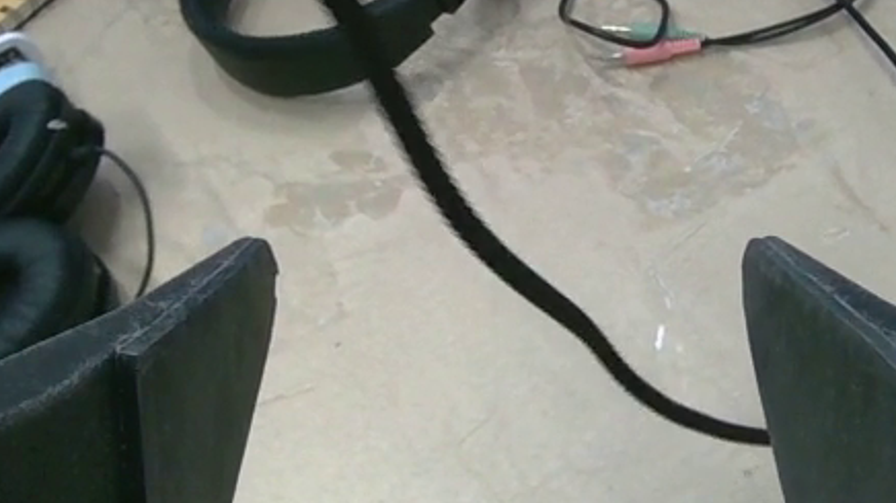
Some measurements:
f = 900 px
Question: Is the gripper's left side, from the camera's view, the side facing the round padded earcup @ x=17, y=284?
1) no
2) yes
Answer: 2

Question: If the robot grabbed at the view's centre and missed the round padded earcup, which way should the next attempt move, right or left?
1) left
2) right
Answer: 1

